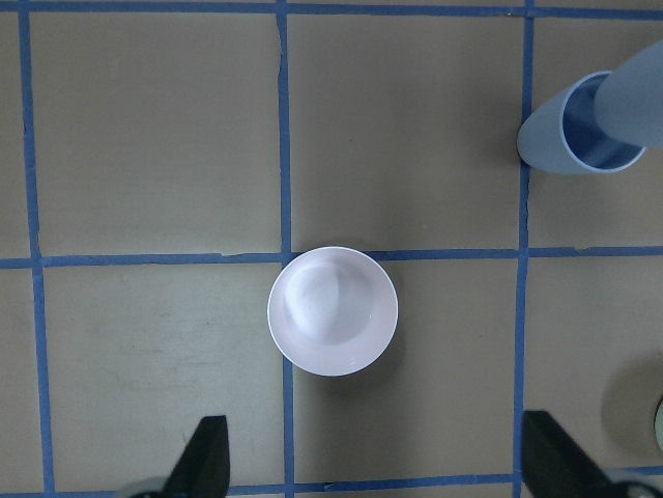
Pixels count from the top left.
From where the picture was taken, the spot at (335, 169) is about 46.9 cm away.
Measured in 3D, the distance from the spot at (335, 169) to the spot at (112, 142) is 21.3 cm.
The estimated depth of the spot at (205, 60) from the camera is 45.4 cm.
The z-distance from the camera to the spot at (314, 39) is 45.8 cm.
